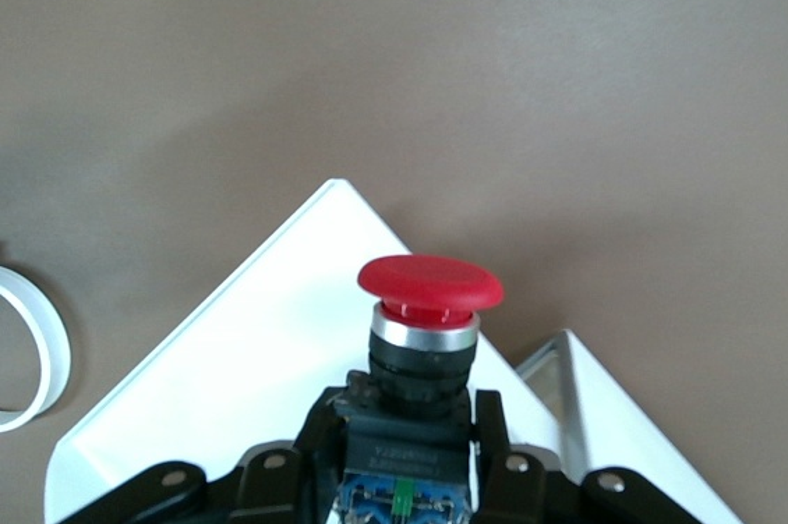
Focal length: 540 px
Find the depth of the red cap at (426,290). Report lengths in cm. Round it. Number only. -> 14
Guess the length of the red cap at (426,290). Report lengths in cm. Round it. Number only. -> 4
